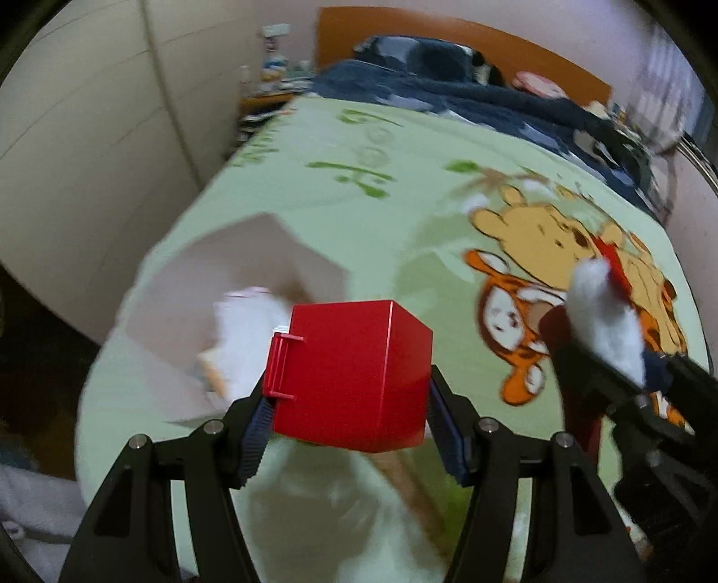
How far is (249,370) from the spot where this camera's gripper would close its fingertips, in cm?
16.1

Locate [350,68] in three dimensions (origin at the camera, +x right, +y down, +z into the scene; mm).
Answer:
(-7, -1173, 1034)

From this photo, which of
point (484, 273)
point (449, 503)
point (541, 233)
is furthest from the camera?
point (541, 233)

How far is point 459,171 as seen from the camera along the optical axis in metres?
0.555

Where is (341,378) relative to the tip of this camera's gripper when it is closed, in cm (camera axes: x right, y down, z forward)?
(-0.3, -1.0, -4.6)

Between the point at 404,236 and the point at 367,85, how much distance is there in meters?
0.927

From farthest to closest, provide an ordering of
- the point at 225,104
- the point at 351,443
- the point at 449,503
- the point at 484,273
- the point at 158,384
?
the point at 225,104
the point at 484,273
the point at 158,384
the point at 449,503
the point at 351,443

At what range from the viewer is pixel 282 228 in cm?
22.7

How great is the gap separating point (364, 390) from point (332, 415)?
0.013m

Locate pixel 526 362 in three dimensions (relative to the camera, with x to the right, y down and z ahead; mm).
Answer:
(253, 90, 337)

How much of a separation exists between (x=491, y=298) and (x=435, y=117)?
0.692 metres

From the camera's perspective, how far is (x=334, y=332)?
92 millimetres

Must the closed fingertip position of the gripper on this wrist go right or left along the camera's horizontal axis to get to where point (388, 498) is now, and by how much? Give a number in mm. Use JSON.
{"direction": "right", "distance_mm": 42}

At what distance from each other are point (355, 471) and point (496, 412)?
0.632ft

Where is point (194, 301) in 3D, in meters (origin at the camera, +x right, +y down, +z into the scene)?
(-0.172, 0.001, 0.266)

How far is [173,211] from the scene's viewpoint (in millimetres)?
1032

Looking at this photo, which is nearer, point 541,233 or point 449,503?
point 449,503

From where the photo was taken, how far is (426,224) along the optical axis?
46.8cm

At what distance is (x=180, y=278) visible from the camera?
0.787 feet

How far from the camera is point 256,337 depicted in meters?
0.267

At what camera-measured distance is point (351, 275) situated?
16.05 inches

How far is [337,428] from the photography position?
7.8 centimetres

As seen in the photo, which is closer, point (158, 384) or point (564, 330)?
point (564, 330)

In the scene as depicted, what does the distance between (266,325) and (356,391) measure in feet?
0.704

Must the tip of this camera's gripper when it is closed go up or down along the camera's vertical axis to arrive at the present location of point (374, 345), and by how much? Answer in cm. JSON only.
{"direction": "up", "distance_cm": 2.1}

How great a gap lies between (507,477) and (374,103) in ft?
3.350

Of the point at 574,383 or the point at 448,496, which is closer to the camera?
the point at 574,383
